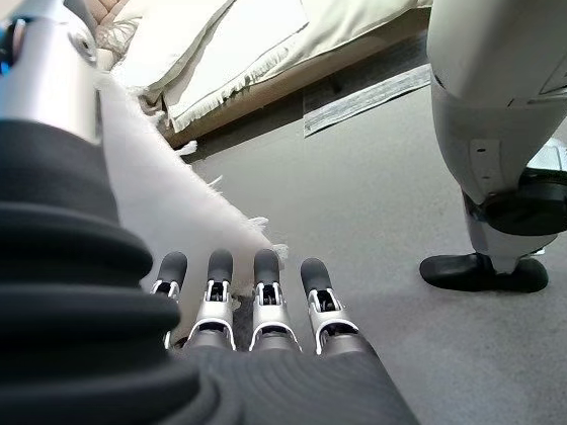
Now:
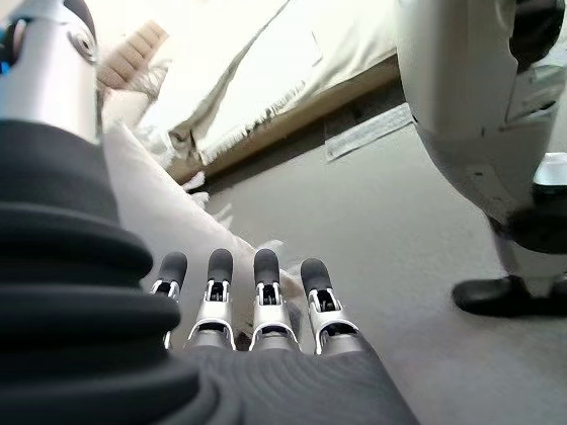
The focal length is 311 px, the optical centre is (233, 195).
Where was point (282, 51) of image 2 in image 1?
[265, 13]
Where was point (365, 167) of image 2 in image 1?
[341, 143]
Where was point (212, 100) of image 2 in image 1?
[186, 62]
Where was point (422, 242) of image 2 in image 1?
[394, 218]
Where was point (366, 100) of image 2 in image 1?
[346, 74]
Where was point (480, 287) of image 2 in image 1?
[447, 263]
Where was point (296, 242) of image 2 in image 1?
[270, 216]
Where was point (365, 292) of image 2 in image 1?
[336, 266]
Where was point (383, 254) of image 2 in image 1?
[355, 229]
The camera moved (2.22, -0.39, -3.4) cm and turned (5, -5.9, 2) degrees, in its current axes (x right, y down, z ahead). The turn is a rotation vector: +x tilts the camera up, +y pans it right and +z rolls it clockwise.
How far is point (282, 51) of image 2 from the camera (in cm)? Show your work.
Match in image 1: (265, 13)
Lens distortion: small
Without the rotation = (265, 13) rotated by (-5, 5.9, -2) degrees = (290, 44)
Parallax in x = 290 - 282 = 8 px, too small to triangulate
Estimated depth ≈ 108.9 cm
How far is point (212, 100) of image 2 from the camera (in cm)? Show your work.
Match in image 1: (186, 62)
Lens distortion: small
Without the rotation = (186, 62) rotated by (-5, 5.9, -2) degrees = (215, 95)
Parallax in y = 95 - 100 = -5 px, too small to triangulate
Estimated depth ≈ 129.2 cm
